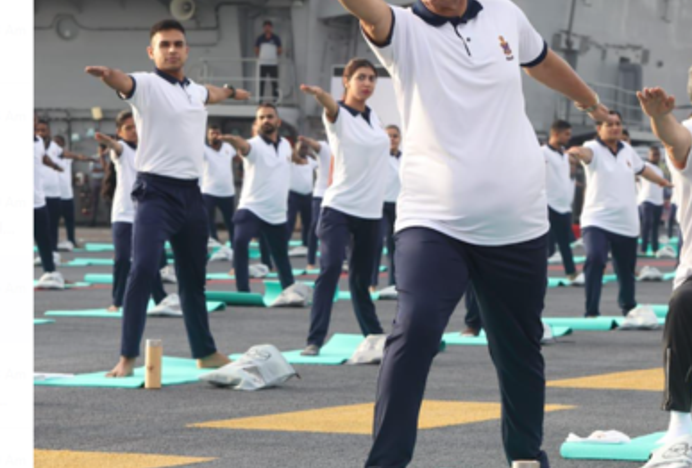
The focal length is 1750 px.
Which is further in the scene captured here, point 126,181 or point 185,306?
point 126,181

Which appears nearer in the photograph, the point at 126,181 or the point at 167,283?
the point at 126,181

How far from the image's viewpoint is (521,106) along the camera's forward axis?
6.53m

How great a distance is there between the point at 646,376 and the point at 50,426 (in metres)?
4.47

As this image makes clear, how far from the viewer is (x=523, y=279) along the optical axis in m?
6.45

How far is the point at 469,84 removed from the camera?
634cm

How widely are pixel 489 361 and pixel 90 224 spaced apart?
1249 inches

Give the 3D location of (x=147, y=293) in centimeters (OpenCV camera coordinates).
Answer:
(-132, 40, 1170)

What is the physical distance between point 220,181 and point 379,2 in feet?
62.0

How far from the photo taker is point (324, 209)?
1389 cm

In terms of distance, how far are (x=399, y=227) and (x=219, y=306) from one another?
40.5 ft

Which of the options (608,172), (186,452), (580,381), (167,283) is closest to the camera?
(186,452)

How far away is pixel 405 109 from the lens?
6483 mm

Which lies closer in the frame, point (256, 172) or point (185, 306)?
point (185, 306)

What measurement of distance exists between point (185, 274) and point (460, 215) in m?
5.70

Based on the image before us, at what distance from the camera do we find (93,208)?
43044 millimetres

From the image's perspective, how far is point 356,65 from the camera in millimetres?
12731

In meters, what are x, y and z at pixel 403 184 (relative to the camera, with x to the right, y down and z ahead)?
(0.21, -0.18, 6.49)

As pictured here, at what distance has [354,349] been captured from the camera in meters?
13.6

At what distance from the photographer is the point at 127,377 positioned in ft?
38.2

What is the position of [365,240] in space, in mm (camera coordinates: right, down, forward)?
(153, 49, 13645)

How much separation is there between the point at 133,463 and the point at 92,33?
118ft

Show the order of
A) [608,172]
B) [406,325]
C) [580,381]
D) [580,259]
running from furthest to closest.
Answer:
[580,259]
[608,172]
[580,381]
[406,325]
